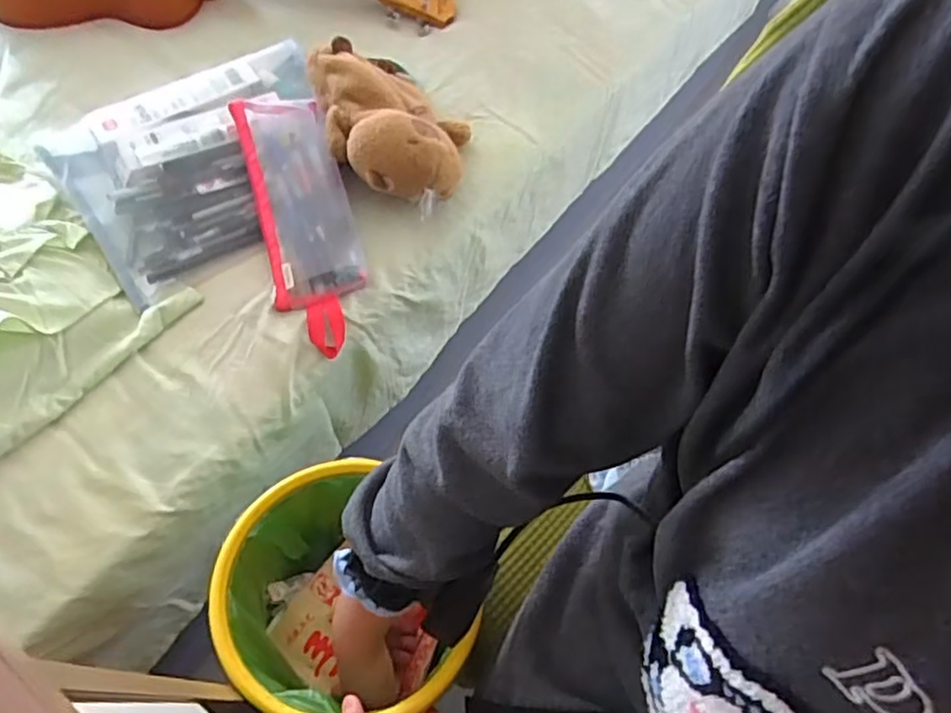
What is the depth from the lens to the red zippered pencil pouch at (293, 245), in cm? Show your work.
Opposite edges: (275, 100), (336, 357)
True span parallel to the image plane ≈ 27.6 cm
Span in the image = √((336 − 275)² + (357 − 100)²) = 264 px
Focal length ≈ 670 px
Depth = focal length × true span / span in the image = 670 × 27.6 / 264 = 70.0 cm
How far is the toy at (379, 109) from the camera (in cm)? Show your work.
Opposite edges: (308, 61), (458, 184)
True span parallel to the image plane ≈ 21.6 cm
Span in the image = √((458 − 308)² + (184 − 61)²) = 194 px
Depth = focal length × true span / span in the image = 670 × 21.6 / 194 = 74.6 cm
